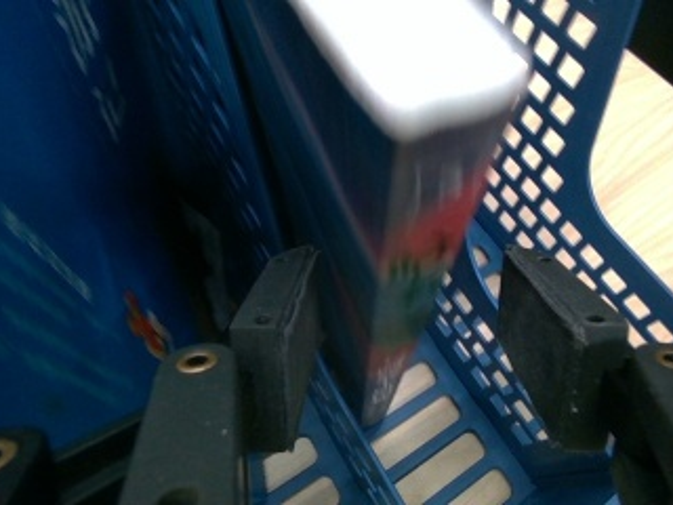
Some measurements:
Query: Checking: how far is the spot at column 413, row 419 from my camera right now?
A) 14.5 centimetres
B) 26.1 centimetres
C) 47.0 centimetres
D) 84.8 centimetres
Result: B)
Query: Do you think the spot at column 648, row 367 or the spot at column 602, row 466 is closer to the camera?
A) the spot at column 602, row 466
B) the spot at column 648, row 367
Result: B)
Query: What is the depth value of the spot at column 93, row 182?
A) 13.0 centimetres
B) 8.9 centimetres
Result: A)
Query: how far away is the spot at column 547, row 337 from the camera in this shot
A) 11.0 centimetres
B) 7.8 centimetres
Result: B)
Query: distance camera the spot at column 516, row 331
A) 19.9 centimetres
B) 9.1 centimetres
Result: B)
